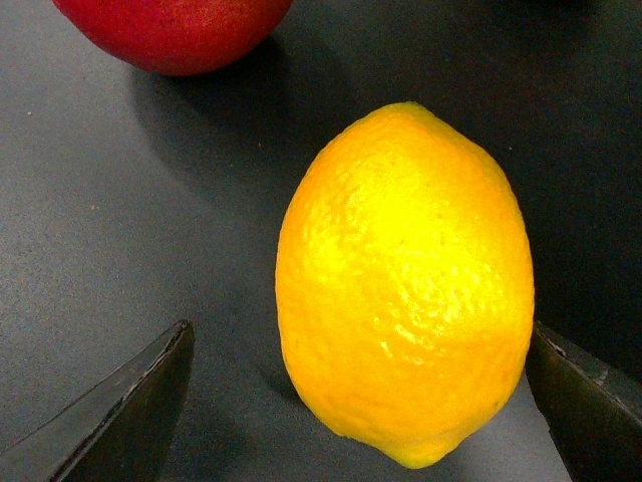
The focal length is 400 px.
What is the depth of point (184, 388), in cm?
9.5
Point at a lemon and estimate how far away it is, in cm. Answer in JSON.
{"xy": [406, 290], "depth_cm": 7.8}
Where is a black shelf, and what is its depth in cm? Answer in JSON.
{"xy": [90, 201], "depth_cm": 14.9}
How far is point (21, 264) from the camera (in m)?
0.14
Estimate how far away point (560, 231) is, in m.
0.16
